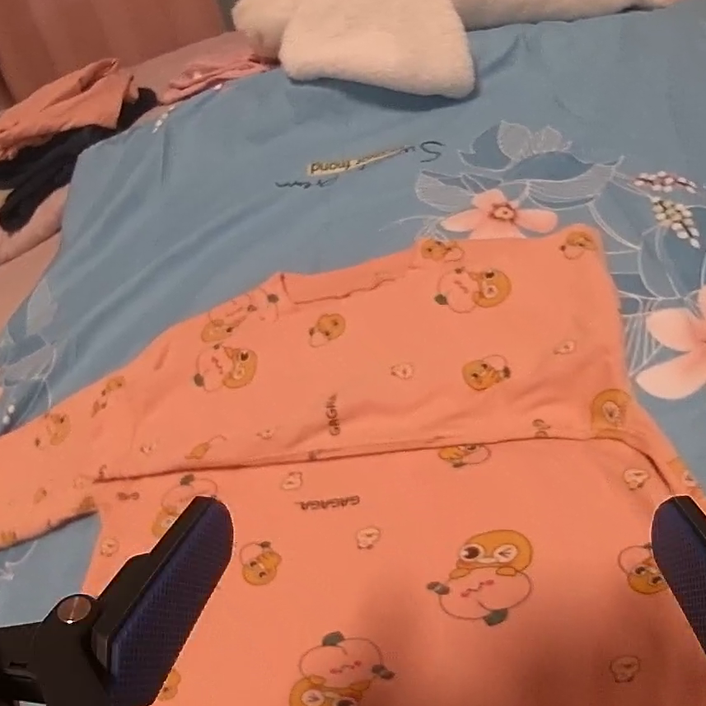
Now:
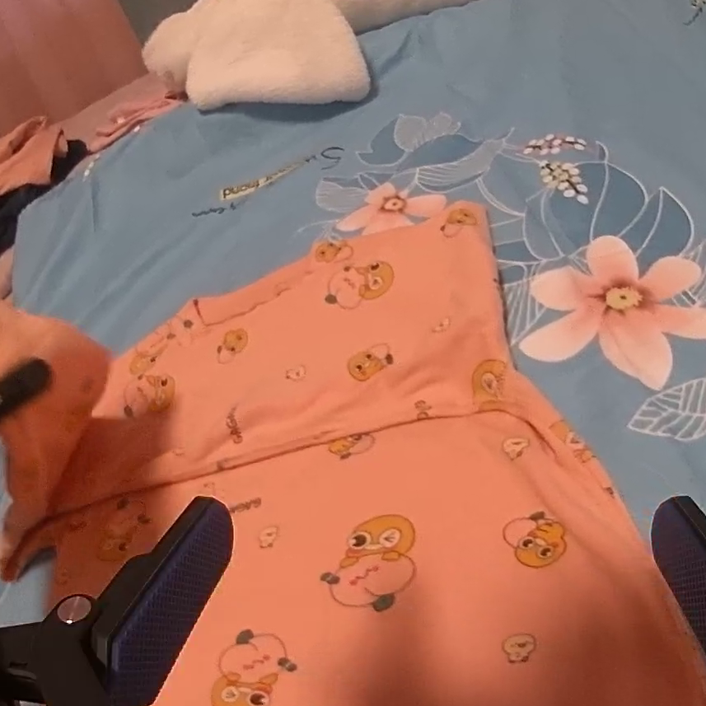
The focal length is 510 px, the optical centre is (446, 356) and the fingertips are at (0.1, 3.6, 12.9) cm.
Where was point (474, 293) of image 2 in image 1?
[597, 321]
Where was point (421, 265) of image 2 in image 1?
[540, 282]
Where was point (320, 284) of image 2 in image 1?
[427, 282]
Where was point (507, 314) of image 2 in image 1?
[625, 345]
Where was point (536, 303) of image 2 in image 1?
[653, 339]
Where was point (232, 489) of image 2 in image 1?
[325, 482]
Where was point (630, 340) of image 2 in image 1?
out of view
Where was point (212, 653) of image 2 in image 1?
[293, 654]
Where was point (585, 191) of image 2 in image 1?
[696, 235]
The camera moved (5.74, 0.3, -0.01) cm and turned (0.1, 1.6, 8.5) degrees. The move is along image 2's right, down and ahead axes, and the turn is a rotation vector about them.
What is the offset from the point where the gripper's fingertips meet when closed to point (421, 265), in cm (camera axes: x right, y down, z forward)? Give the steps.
In image 1: (540, 282)
Lens distortion: small
Corrected for the turn = (540, 282) rotated by (-0.1, -1.6, -8.5) degrees = (514, 271)
Disparity in x = 514 - 421 = 93 px
Pixels from centre = 514 - 446 = 68 px
Depth = (focal length * move right - pixels from centre * move ahead) / disparity = (510 * 5.74 - 68 * (-0.01)) / 93 = (2927.4 - (-0.68)) / 93 = 2928.08 / 93 = 31.5 cm
Right of the camera = (x - centre x) * depth / focal length = (421 - 446) * 31.5 / 510 = -1.5 cm
Down from the camera = (y - centre y) * depth / focal length = (265 - 356) * 31.5 / 510 = -5.6 cm
Offset = (right, down, depth) - fingertips = (-1.5, -5.6, 31.5) - (0.1, 3.6, 12.9) = (-1.6, -9.2, 18.6) cm
Is that point where the fingertips would close? no
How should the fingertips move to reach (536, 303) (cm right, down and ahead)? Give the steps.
In image 1: (653, 339)
Lens distortion: too large to triangulate
Estimated depth ~ 27.7 cm
Right of the camera = (x - centre x) * depth / focal length = (536 - 446) * 27.7 / 510 = 4.9 cm
Down from the camera = (y - centre y) * depth / focal length = (303 - 356) * 27.7 / 510 = -2.9 cm
Offset = (right, down, depth) - fingertips = (4.9, -2.9, 27.7) - (0.1, 3.6, 12.9) = (4.8, -6.5, 14.8) cm
Is that point where the fingertips would close? no
